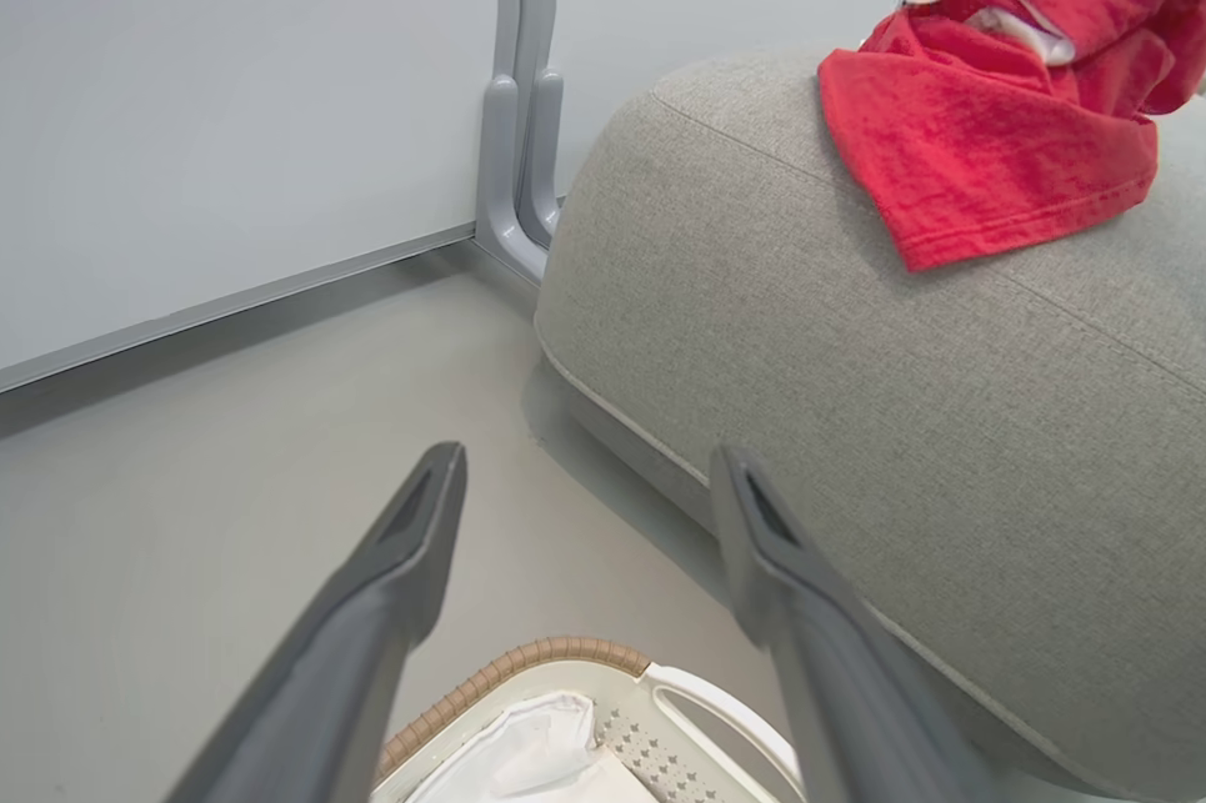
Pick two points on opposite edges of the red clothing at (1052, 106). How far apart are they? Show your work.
Physical span ≈ 18.1 cm
Edges: (839, 153), (1201, 75)
Span in the image = sqrt((1201 - 839)^2 + (153 - 75)^2) = 370 px
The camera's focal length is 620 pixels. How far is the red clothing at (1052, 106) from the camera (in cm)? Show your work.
Depth = focal length * physical span / span in the image = 620 * 18.1 / 370 = 30.3 cm
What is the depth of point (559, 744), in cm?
31.8
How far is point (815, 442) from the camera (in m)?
0.354
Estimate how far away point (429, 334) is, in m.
0.633
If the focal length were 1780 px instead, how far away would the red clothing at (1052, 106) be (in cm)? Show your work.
Depth = focal length * physical span / span in the image = 1780 * 18.1 / 370 = 87.1 cm
